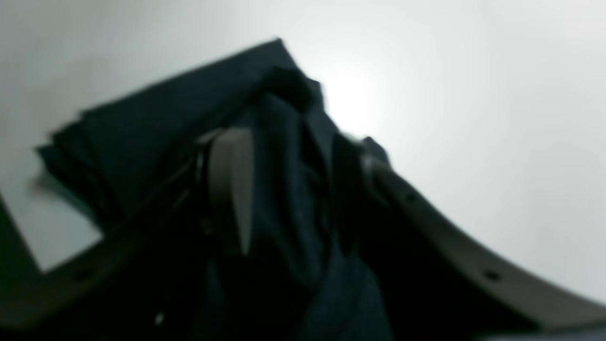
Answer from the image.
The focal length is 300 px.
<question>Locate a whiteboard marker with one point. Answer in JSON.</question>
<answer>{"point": null}</answer>
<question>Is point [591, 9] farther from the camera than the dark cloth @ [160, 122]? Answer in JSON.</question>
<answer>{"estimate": true}</answer>
